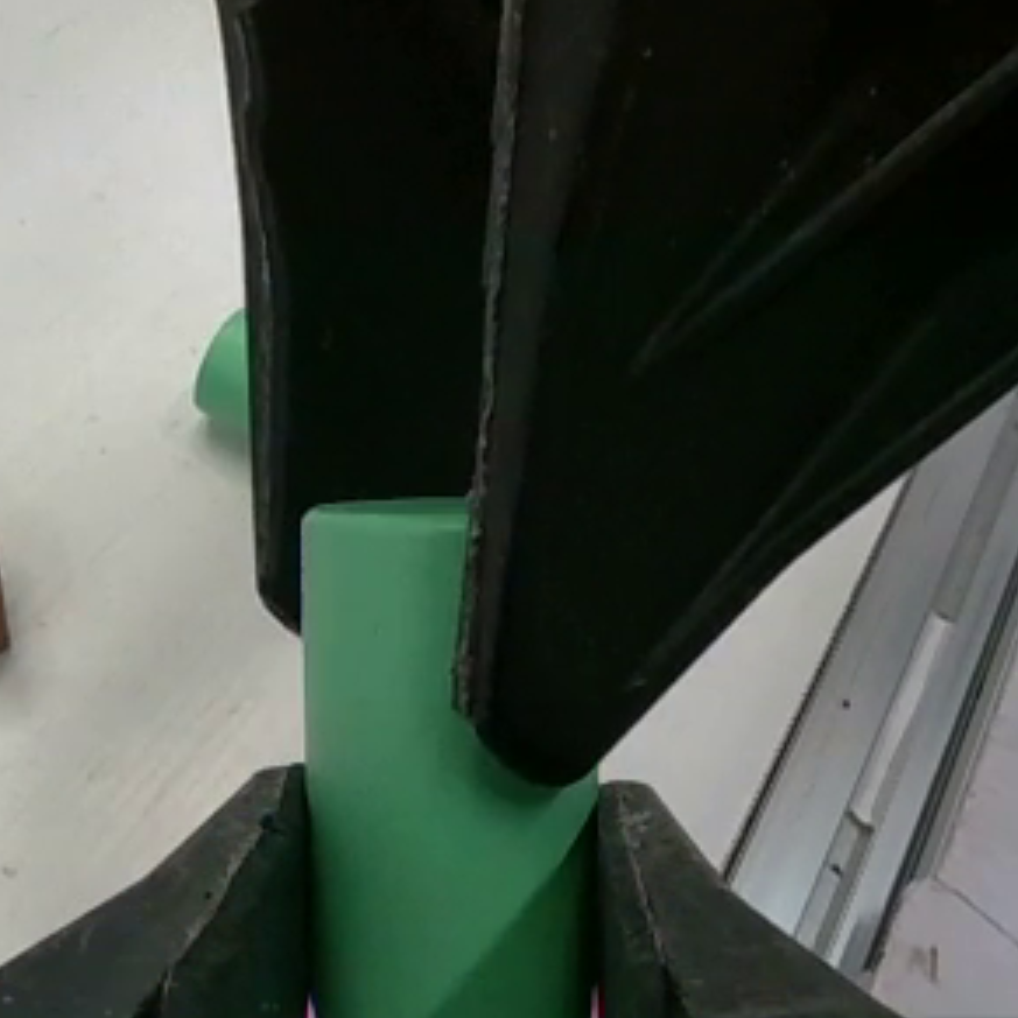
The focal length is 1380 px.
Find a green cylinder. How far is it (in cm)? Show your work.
Position in the image: (446, 862)
Edge pixels: (312, 822), (588, 813)
Apparent size = √((588 − 312)² + (822 − 813)²) = 276 px
Physical size ≈ 2.7 cm
Distance = focal length × physical size ÷ apparent size = 1380 × 2.7 ÷ 276 = 13.5 cm
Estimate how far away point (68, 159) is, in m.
0.389
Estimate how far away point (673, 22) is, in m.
0.095
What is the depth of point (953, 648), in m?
0.381
